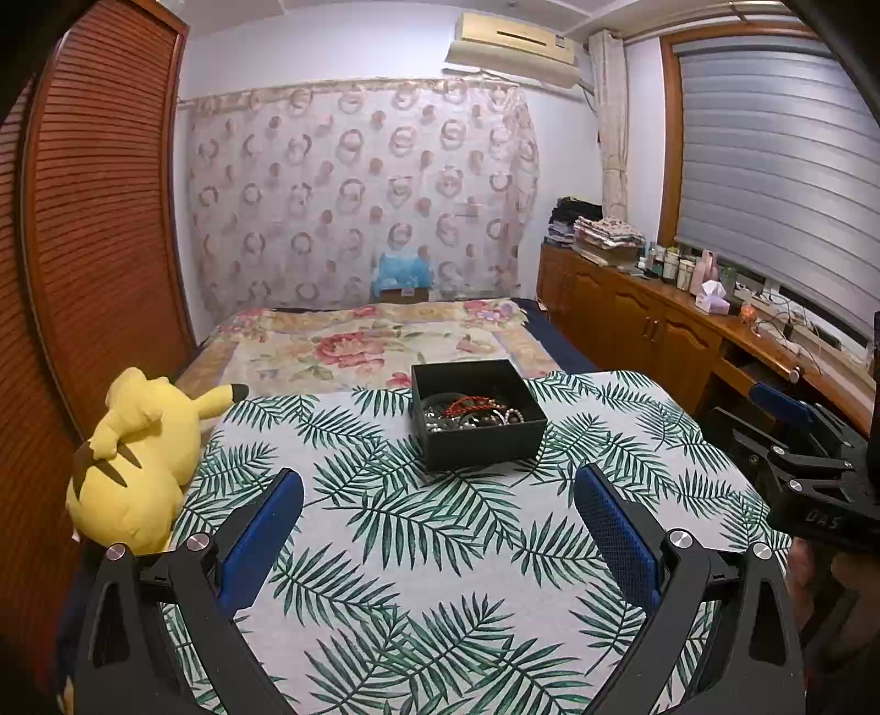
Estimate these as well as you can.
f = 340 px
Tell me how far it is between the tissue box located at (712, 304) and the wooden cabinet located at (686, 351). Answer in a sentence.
That's roughly 23.9 centimeters.
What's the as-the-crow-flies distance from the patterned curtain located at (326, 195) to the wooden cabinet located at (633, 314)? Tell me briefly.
About 184.8 centimeters.
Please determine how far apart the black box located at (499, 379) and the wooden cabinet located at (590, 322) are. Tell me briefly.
Estimated: 160.9 centimeters.
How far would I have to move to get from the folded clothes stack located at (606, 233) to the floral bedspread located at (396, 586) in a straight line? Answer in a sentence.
It comes to 187.7 centimeters.
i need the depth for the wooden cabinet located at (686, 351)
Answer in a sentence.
The wooden cabinet located at (686, 351) sits about 114.5 centimeters away.
